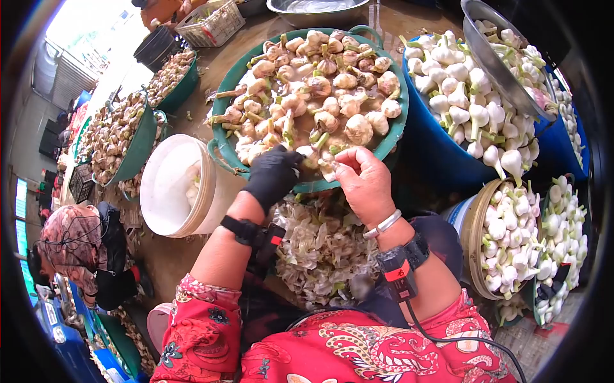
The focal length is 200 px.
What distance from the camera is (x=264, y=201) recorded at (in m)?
0.299

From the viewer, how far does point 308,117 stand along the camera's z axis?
1.521 ft

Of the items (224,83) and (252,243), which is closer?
(252,243)

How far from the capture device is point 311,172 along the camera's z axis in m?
0.424

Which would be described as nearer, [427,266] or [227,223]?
[427,266]

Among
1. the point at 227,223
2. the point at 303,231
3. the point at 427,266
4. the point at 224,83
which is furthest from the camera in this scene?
the point at 303,231

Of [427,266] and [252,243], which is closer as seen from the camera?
[427,266]

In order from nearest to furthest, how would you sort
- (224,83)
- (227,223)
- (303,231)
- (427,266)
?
1. (427,266)
2. (227,223)
3. (224,83)
4. (303,231)

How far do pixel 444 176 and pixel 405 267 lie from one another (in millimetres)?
525

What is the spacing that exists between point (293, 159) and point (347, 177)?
12.8 centimetres

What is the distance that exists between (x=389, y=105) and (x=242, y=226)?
38.8 centimetres

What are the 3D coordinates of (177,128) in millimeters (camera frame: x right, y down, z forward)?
(-814, -356, 1013)

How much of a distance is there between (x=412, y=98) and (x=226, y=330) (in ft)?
2.057

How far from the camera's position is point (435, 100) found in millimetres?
388

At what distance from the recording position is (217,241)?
0.258m

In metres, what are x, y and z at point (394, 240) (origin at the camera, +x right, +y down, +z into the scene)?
(0.109, 0.068, 0.217)

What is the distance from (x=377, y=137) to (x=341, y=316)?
15.10 inches

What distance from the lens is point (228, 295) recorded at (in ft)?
0.751

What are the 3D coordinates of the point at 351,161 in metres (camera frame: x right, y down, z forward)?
(0.067, -0.034, 0.281)

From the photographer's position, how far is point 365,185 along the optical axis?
9.10 inches

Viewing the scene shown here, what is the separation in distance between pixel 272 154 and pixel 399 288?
273mm

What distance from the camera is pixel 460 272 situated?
0.232 meters

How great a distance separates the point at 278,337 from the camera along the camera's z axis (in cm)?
20.6
